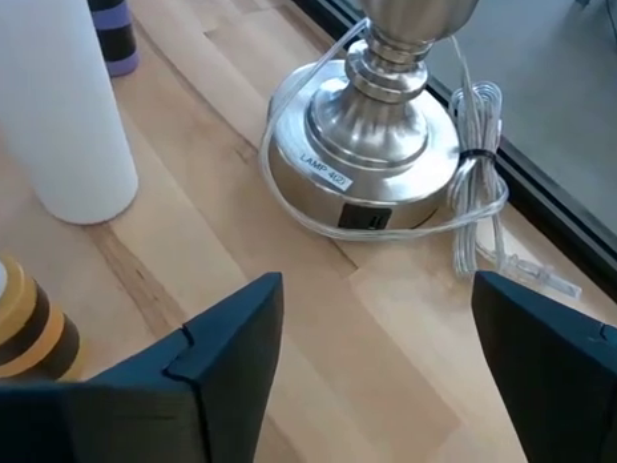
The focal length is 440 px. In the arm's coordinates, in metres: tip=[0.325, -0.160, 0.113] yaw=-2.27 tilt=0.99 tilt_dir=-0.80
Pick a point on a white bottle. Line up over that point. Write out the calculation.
White bottle: pixel (17, 31)
Going straight down, the gripper lands at: (328, 409)
Gap right in the picture ≈ -0.123 m
Gap up in the picture ≈ 0.084 m
Picture right, in the arm's axes = (cos(yaw), sin(yaw)) = (cos(-2.27), sin(-2.27)) = (-0.644, -0.765)
Picture up, in the arm's axes = (-sin(yaw), cos(yaw)) = (0.765, -0.644)
Move = gap right × picture right + gap up × picture up = -0.123 × (-0.644, -0.765) + 0.084 × (0.765, -0.644) = (0.143, 0.040) m
Goal = tip + move = (0.325, -0.160) + (0.143, 0.040) = (0.468, -0.120) m
Length of the move = √(0.143² + 0.040²) = 0.148 m
Lined up already (within 0.02 m)? 0.148 ≥ 0.02, so no
